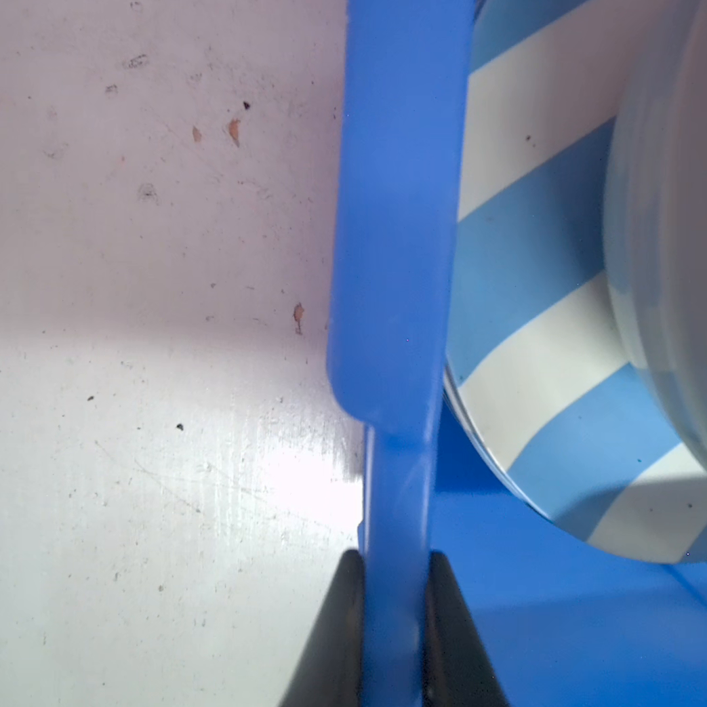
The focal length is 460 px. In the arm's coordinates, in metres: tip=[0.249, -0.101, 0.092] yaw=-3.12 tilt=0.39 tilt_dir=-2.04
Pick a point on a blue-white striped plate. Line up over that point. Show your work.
Blue-white striped plate: pixel (574, 437)
Spot straight below the gripper: (387, 584)
Offset right in the image ≈ 0.064 m
Offset up in the image ≈ 0.013 m
Image right, in the arm's axes = (cos(yaw), sin(yaw)) = (cos(-3.12), sin(-3.12)) = (-1.000, -0.022)
Image up, in the arm's axes = (-sin(yaw), cos(yaw)) = (0.022, -1.000)
Move = offset right · image right + offset up · image up = 0.064 · (-1.000, -0.022) + 0.013 · (0.022, -1.000) = (-0.064, -0.014) m
New position = tip + move = (0.249, -0.101) + (-0.064, -0.014) = (0.185, -0.115) m
Length of the move = √((-0.064)² + (-0.014)²) = 0.066 m
Lined up before the move (within 0.02 m)? 0.066 ≥ 0.02, so no
